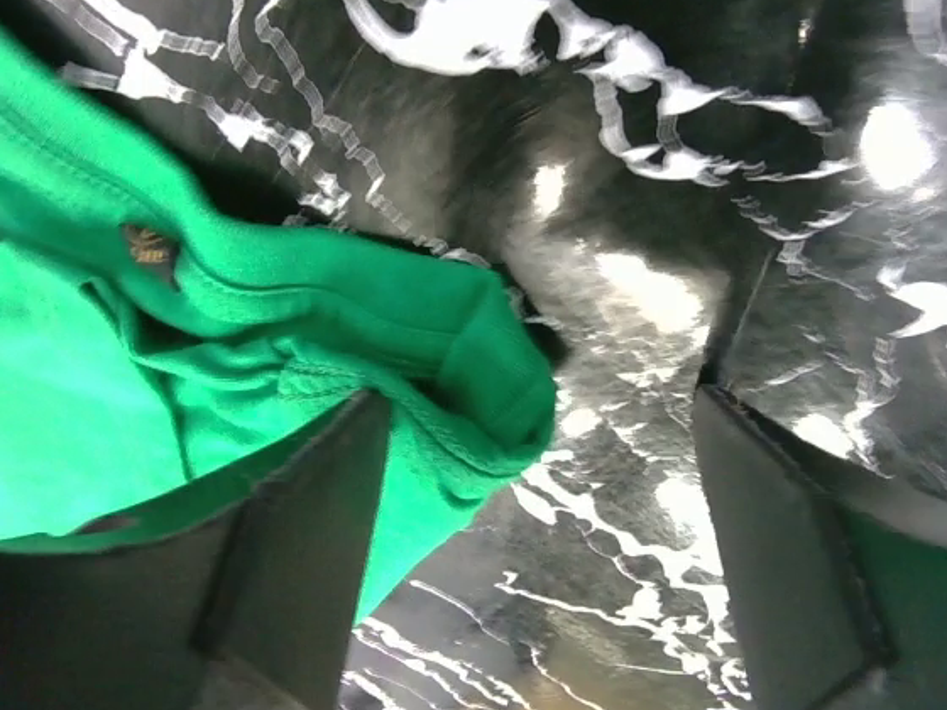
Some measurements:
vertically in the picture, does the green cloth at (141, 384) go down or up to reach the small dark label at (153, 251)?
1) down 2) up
2
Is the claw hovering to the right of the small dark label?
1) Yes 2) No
1
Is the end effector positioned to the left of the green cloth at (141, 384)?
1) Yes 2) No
2
